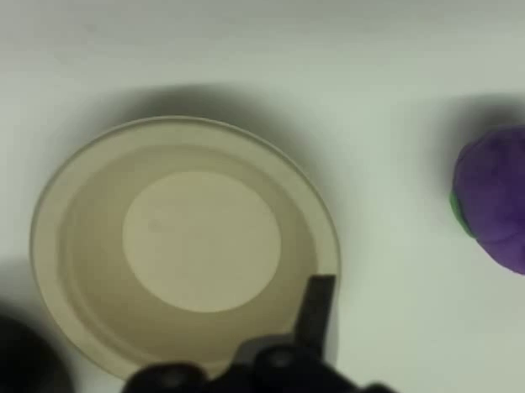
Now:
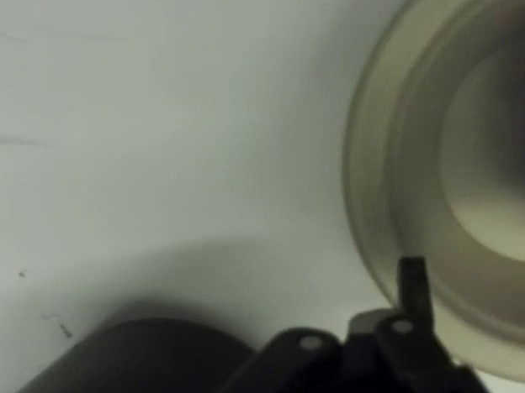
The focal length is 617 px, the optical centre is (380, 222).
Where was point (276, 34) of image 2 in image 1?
[59, 131]
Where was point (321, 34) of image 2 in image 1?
[90, 134]
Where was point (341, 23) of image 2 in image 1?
[104, 128]
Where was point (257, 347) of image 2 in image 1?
[48, 332]
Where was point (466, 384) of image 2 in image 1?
on the gripper
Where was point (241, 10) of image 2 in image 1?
[34, 113]
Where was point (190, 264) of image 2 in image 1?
out of view
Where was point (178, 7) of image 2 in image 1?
out of view
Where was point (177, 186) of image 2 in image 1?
out of view
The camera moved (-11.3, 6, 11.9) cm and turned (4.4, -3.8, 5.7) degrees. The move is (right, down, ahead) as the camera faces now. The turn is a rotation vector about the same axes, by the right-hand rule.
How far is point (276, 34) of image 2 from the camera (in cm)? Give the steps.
In image 1: (59, 131)
Lens distortion: small
Without the rotation = (59, 131) rotated by (-4.4, 3.8, -5.7) degrees = (106, 210)
Parallax in y = 210 - 34 = 176 px
Pixels from centre = 210 - 222 = -12 px
Depth = (focal length × move down - pixels from centre × move ahead) / parallax = (617 × 6 - (-12) × 11.9) / 176 = (3702 - (-142.8)) / 176 = 3844.8 / 176 = 21.8 cm
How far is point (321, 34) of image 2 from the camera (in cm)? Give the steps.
In image 1: (90, 134)
Lens distortion: small
Without the rotation = (90, 134) rotated by (-4.4, 3.8, -5.7) degrees = (135, 210)
Parallax in x = 135 - 321 = -186 px
Pixels from centre = 135 - 380 = -245 px
Depth = (focal length × move right - pixels from centre × move ahead) / parallax = (617 × (-11.3) - (-245) × 11.9) / (-186) = (-6972.1 - (-2915.5)) / (-186) = -4056.6 / (-186) = 21.8 cm
